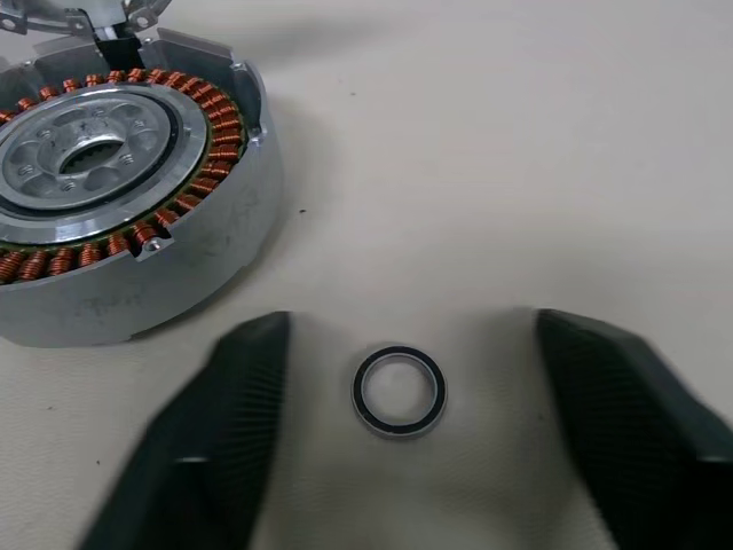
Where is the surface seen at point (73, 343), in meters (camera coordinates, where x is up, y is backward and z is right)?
(-0.015, -0.102, -0.066)

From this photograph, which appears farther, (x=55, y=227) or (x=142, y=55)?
(x=142, y=55)

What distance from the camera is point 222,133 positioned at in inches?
4.60

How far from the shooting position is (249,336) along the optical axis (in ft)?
0.268

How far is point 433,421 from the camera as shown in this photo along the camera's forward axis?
94 mm

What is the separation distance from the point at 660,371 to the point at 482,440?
0.036 m

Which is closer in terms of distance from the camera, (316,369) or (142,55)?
(316,369)

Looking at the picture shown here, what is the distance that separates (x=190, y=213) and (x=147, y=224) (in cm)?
1.6

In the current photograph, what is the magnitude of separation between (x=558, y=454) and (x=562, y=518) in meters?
0.011

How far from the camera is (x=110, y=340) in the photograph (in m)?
0.104

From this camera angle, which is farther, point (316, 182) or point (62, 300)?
point (316, 182)

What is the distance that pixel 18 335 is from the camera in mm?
99

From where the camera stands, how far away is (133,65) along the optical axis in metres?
0.138

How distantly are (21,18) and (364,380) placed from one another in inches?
5.38

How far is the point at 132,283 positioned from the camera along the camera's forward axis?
3.67 inches

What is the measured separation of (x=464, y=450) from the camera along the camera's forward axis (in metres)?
0.090

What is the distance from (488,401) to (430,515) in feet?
0.084

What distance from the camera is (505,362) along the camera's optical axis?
0.330 feet

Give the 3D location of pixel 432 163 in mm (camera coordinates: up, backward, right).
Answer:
(34, -137, 21)

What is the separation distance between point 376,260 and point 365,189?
0.084 feet

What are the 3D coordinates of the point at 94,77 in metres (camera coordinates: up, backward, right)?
(0.059, -0.133, -0.080)
